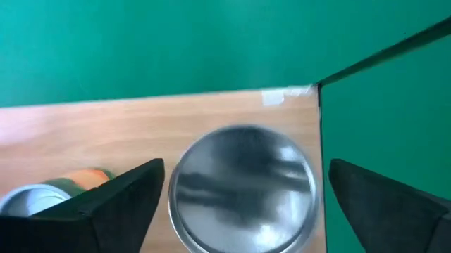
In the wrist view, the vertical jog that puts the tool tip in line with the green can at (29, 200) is 37 millimeters down.
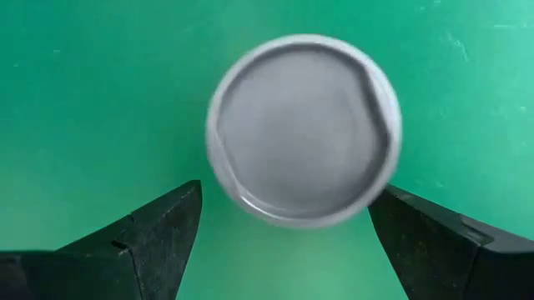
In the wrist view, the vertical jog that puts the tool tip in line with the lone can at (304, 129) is 29 millimeters up.
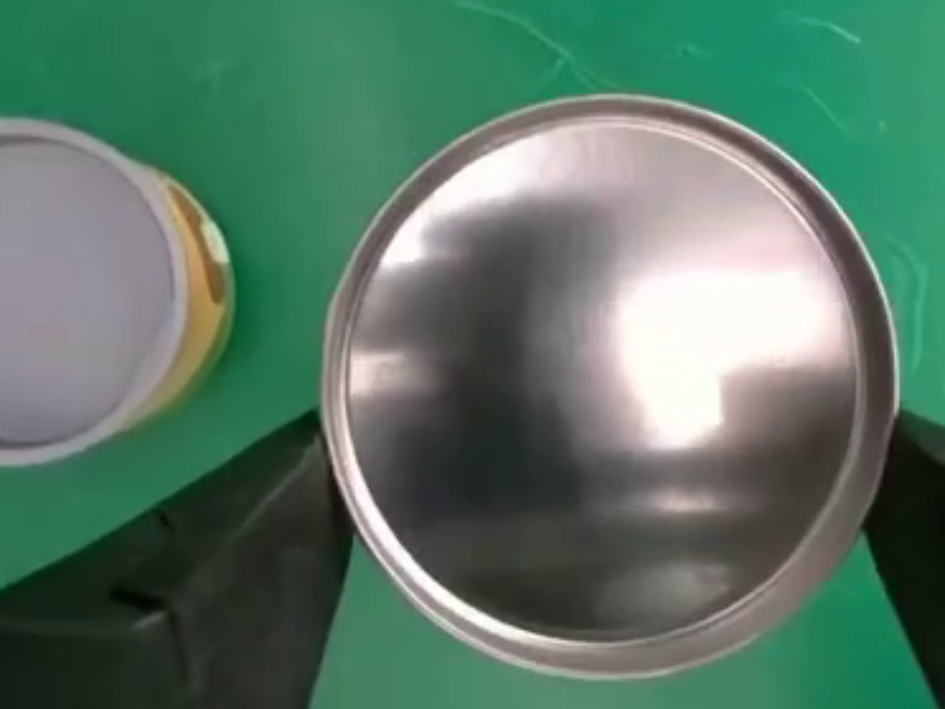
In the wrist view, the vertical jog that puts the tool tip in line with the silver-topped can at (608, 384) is 10 millimeters up.
